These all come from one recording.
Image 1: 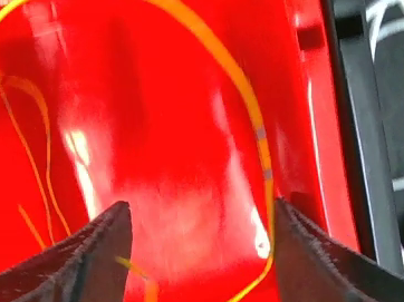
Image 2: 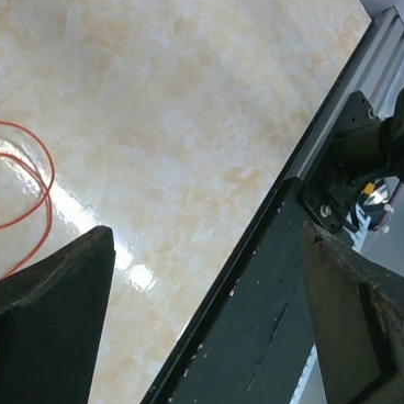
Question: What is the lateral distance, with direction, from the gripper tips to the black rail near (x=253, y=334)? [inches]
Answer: right 1.7

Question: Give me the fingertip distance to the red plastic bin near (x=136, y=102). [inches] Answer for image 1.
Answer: 2.4

